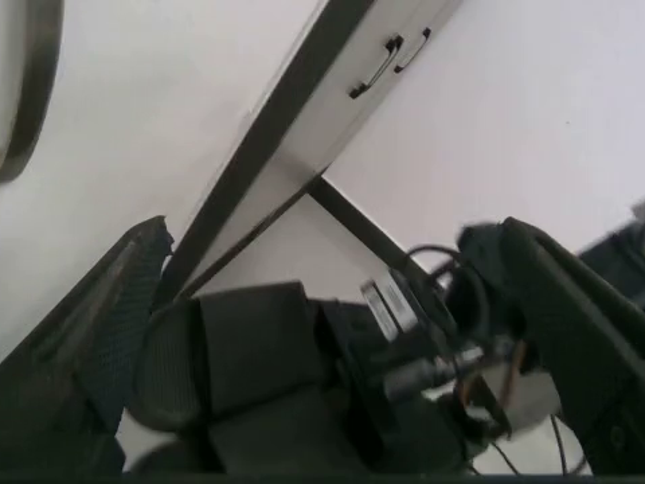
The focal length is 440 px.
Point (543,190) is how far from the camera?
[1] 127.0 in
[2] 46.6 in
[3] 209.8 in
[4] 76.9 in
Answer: [2]
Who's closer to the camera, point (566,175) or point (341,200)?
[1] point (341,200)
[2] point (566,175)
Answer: [2]
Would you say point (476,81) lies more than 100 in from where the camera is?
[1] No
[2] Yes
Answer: [1]
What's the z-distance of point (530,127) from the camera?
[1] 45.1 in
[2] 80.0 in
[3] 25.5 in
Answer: [1]
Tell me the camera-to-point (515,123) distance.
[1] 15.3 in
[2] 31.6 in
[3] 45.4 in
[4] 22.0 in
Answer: [3]
